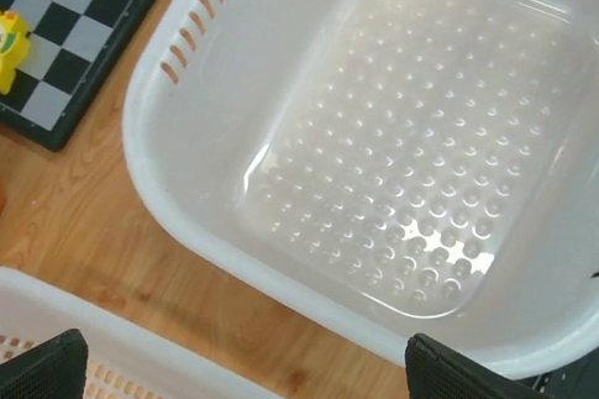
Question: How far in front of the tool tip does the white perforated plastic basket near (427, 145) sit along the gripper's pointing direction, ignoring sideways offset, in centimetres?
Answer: Looks like 27.1 centimeters.

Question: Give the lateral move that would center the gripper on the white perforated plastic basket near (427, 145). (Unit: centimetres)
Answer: Estimate: 14.0 centimeters to the right.

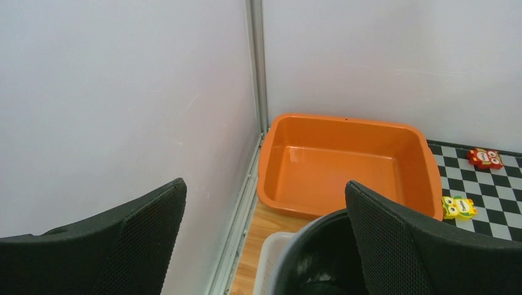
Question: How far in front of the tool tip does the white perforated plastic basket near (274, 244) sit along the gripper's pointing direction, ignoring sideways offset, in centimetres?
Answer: Looks like 10.5 centimeters.

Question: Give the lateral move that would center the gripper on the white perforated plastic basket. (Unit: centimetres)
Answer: Estimate: 1.6 centimeters to the right.

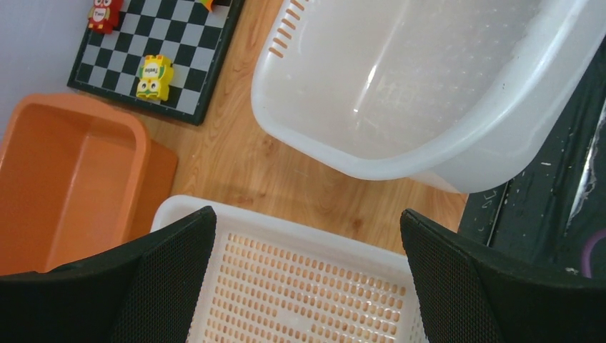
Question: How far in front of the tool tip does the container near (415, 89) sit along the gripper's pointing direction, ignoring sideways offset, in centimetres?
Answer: Looks like 24.7 centimeters.

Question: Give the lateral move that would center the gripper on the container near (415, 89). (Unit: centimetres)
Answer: Estimate: 12.9 centimeters to the right.

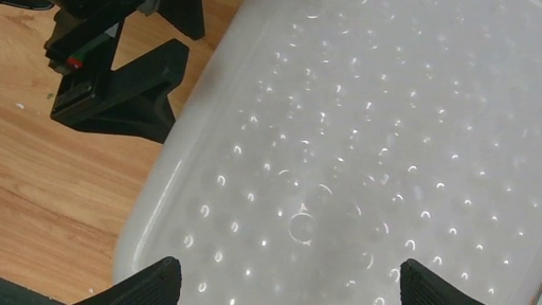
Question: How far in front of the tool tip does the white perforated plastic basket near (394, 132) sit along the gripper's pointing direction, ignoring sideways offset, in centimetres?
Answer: Looks like 11.1 centimeters.

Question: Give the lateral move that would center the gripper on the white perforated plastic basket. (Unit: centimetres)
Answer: Estimate: 5.3 centimeters to the right.

